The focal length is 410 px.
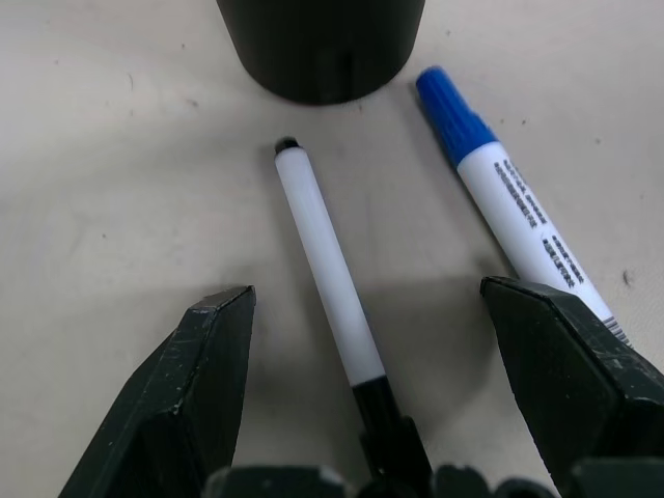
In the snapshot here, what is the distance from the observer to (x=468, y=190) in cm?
11.9

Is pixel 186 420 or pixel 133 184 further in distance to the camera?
pixel 133 184

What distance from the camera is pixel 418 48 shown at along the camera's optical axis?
13.6 centimetres

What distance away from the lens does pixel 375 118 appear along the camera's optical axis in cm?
12.8

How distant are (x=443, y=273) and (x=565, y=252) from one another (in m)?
0.03

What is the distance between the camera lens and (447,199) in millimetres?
118

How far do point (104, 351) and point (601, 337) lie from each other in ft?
0.37

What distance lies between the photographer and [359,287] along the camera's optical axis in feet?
0.36

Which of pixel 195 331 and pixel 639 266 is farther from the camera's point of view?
pixel 639 266

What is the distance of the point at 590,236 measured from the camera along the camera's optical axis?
0.374 feet

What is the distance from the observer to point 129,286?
11.1 cm

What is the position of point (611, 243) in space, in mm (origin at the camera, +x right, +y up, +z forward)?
(78, 2, 113)

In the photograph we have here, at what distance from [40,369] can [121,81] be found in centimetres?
9.4

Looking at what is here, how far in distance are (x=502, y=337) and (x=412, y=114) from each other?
0.07 meters

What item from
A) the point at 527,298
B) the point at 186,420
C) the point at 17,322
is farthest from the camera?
the point at 17,322

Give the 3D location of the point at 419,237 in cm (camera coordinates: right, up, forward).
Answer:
(2.4, 0.4, 11.4)

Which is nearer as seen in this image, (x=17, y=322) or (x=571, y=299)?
(x=571, y=299)

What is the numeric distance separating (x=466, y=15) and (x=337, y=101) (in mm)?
59

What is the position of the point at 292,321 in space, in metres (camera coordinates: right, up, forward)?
(-0.010, -0.018, 0.106)

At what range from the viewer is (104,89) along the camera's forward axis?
0.445 ft

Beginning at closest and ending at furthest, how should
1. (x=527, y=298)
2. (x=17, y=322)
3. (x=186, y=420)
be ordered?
1. (x=186, y=420)
2. (x=527, y=298)
3. (x=17, y=322)

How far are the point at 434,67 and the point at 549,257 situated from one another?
0.217 feet

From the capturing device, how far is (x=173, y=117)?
130mm
